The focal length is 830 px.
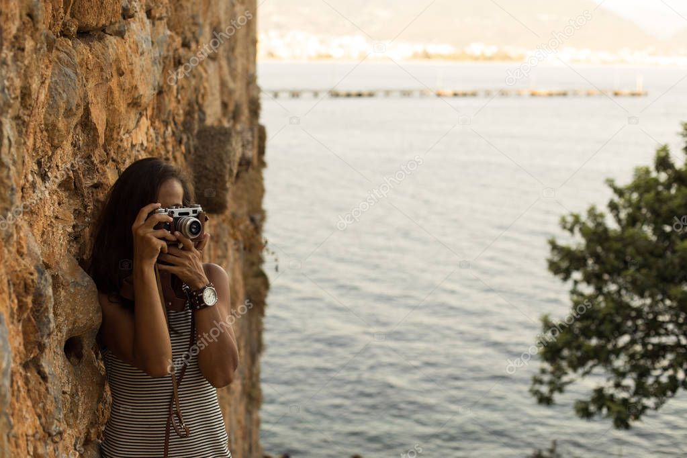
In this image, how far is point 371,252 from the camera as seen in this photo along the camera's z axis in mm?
39875

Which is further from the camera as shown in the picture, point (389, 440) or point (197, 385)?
point (389, 440)

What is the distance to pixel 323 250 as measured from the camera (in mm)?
39219

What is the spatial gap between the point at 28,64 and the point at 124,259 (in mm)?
984

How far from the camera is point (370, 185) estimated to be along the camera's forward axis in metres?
52.0

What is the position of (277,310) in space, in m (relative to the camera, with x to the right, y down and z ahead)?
(-2.57, 3.16, 32.31)

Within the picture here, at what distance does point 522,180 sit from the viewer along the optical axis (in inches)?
2224

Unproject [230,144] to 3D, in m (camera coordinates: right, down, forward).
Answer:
(-0.93, -0.69, 6.80)

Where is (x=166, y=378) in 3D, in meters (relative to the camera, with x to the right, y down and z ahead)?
(-0.70, 0.60, 3.32)

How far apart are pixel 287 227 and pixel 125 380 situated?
124 ft

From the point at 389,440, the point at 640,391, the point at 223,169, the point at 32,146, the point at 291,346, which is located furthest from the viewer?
the point at 291,346

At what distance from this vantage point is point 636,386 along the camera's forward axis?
1484 cm

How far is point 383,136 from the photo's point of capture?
75250mm

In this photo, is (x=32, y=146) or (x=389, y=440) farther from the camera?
(x=389, y=440)

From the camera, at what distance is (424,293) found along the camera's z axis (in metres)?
34.8

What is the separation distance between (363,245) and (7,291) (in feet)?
126

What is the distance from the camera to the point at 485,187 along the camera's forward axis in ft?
177

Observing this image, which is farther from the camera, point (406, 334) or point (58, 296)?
point (406, 334)

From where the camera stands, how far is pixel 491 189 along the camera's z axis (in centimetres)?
5306

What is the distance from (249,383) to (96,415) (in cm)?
809

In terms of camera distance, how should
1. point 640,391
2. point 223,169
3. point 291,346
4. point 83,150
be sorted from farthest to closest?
point 291,346 > point 640,391 > point 223,169 > point 83,150

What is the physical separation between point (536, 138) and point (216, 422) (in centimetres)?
7556

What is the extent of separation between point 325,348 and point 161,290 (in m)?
26.5
